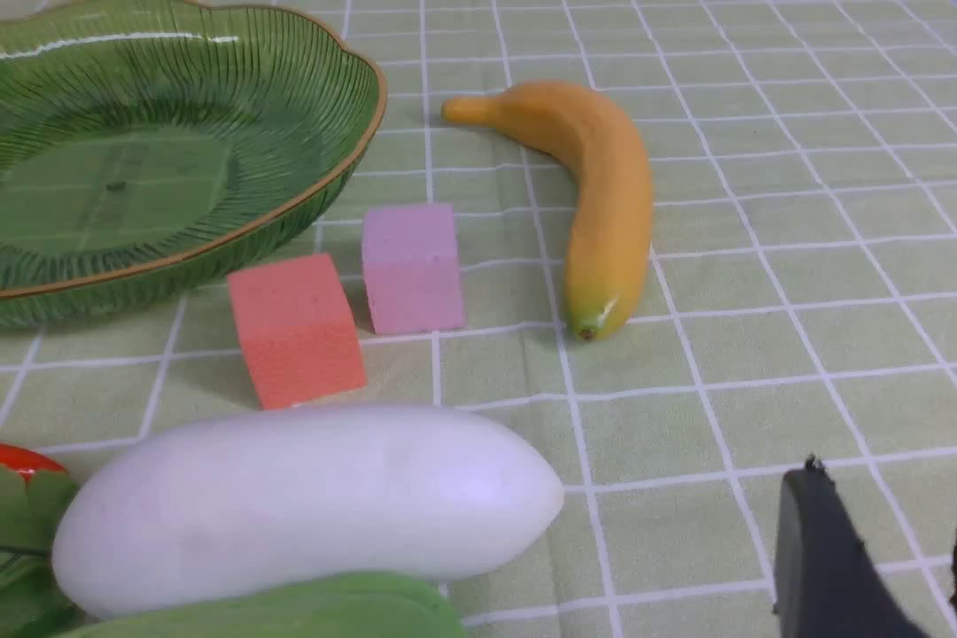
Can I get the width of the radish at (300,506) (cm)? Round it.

4 cm

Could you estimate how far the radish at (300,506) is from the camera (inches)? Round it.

8 in

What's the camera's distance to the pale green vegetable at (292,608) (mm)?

196 mm

